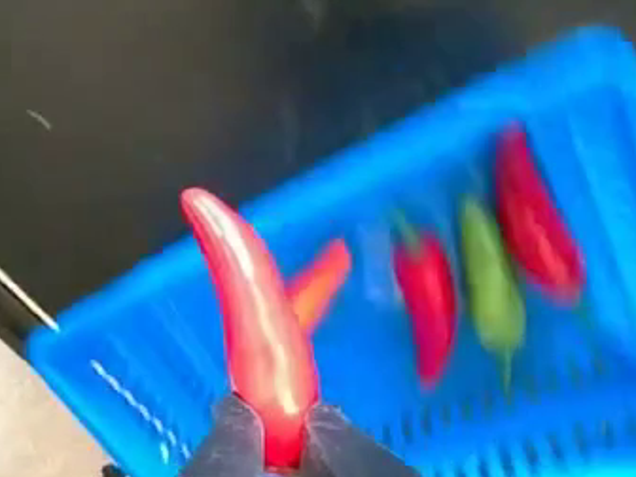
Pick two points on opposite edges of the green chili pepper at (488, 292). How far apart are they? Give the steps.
True size ≈ 1.3 cm
Endpoints: (467, 297), (515, 286)
Size in pixels = sqrt((515 - 467)^2 + (297 - 286)^2) = 49 px
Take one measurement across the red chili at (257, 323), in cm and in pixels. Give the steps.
True size ≈ 1.2 cm
Endpoints: (225, 333), (293, 314)
Size in pixels = sqrt((293 - 225)^2 + (333 - 314)^2) = 71 px
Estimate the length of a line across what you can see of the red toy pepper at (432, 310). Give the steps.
True size ≈ 4.7 cm
Endpoints: (412, 226), (445, 364)
Size in pixels = sqrt((445 - 412)^2 + (364 - 226)^2) = 142 px
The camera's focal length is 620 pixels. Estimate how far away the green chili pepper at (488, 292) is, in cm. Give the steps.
Depth = focal length * true size / size in pixels = 620 * 1.3 / 49 = 16.4 cm
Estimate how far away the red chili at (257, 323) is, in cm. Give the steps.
Depth = focal length * true size / size in pixels = 620 * 1.2 / 71 = 10.5 cm
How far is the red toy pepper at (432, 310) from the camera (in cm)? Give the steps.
Depth = focal length * true size / size in pixels = 620 * 4.7 / 142 = 20.5 cm
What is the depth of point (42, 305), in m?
0.24
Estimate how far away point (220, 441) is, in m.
0.09
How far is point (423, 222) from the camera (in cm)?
18.6
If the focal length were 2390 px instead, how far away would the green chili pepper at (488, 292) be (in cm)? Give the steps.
Depth = focal length * true size / size in pixels = 2390 * 1.3 / 49 = 63.4 cm
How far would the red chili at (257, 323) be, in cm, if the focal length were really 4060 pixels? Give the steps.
Depth = focal length * true size / size in pixels = 4060 * 1.2 / 71 = 68.6 cm
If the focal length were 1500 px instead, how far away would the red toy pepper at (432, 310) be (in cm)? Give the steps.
Depth = focal length * true size / size in pixels = 1500 * 4.7 / 142 = 49.6 cm
